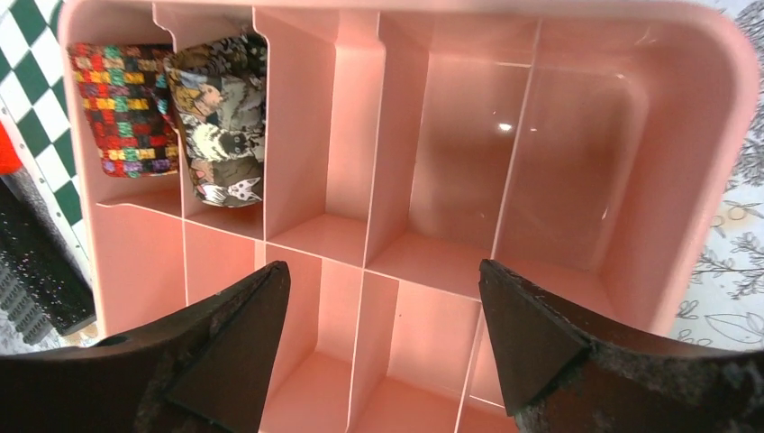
From the end effector fingertips to the pink compartment tray at pixel (x=510, y=131) it is 118 mm.
